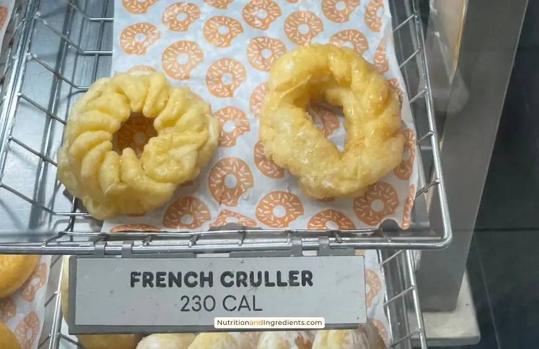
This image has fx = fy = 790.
Operator: Looking at this photo, what's the depth of the glazed donut at (158, 156)? Answer in a sentence.
Robot: It's roughly 419 mm from the lens.
Operator: Can I get the width of the glazed donut at (158, 156)? Tell me briefly.
Robot: Around 88 mm across.
